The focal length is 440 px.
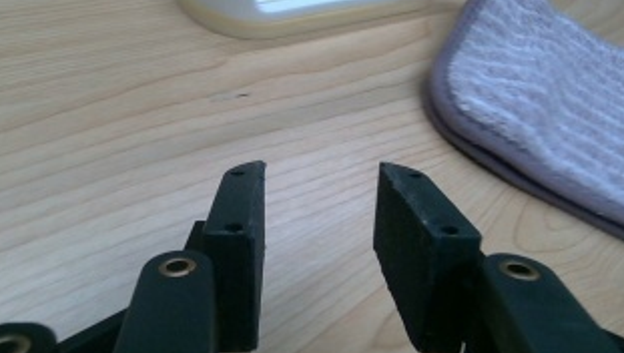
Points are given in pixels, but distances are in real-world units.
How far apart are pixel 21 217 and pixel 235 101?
8.9cm

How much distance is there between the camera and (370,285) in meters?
0.143

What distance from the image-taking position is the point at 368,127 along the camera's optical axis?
0.190 meters

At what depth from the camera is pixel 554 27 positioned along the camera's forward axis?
0.281 m

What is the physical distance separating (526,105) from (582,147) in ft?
0.106

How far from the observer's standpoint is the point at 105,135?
149mm

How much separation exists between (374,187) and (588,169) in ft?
0.340

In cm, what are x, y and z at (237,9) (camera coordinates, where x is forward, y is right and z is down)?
(19.0, -3.3, -7.4)

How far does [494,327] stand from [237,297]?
0.133ft

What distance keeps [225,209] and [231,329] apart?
0.071ft

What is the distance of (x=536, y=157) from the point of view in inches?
7.43

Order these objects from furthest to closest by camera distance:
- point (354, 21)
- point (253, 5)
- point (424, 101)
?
point (354, 21), point (424, 101), point (253, 5)

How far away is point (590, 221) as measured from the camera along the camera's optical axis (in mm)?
191

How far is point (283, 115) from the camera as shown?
18.0 centimetres

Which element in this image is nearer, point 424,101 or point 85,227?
point 85,227

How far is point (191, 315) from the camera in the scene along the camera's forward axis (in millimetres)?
57

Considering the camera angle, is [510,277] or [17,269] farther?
[17,269]

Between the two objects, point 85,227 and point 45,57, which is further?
point 45,57

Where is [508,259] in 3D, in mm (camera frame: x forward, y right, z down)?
(74, 32, 14)

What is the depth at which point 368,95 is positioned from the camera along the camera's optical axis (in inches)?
8.03

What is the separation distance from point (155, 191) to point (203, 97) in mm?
50

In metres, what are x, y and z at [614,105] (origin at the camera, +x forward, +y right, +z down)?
(0.259, 0.171, -0.041)

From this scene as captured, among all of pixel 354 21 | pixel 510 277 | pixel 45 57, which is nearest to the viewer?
pixel 510 277
